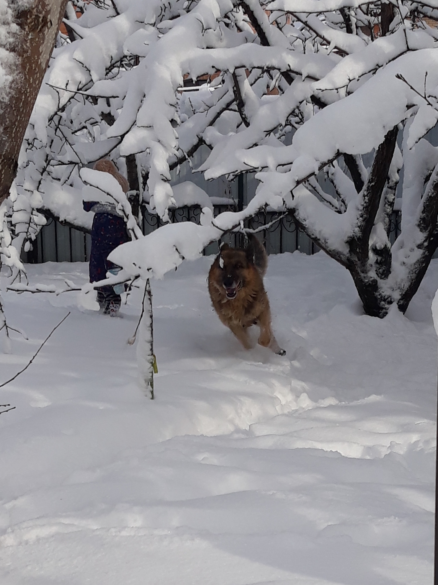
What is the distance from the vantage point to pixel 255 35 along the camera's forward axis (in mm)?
5059

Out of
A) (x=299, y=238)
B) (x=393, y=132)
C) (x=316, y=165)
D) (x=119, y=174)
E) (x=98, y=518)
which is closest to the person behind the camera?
(x=98, y=518)

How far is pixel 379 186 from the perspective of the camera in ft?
16.6

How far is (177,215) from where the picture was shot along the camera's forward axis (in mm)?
10828

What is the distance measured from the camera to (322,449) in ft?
9.18

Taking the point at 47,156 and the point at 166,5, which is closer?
the point at 166,5

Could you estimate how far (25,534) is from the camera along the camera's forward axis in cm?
196

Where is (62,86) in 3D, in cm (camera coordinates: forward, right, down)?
(388, -109, -143)

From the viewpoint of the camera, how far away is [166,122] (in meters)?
3.35

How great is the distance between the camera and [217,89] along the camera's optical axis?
607 cm

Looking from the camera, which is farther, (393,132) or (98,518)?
(393,132)

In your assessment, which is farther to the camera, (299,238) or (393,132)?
(299,238)

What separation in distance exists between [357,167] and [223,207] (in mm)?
5159

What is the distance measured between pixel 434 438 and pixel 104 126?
22.9ft

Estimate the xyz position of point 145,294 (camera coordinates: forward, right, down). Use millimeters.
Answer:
(3289, -434, 10)

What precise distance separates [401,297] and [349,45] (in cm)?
259

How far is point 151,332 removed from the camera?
3.39 meters

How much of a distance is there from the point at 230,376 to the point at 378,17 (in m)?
4.66

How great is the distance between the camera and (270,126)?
173 inches

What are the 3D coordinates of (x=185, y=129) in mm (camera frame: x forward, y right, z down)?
(6484, -386, -1900)

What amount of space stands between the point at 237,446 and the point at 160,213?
140 cm

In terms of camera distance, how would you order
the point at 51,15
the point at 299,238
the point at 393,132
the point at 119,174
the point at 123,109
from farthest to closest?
1. the point at 299,238
2. the point at 119,174
3. the point at 393,132
4. the point at 123,109
5. the point at 51,15

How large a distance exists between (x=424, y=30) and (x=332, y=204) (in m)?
2.52
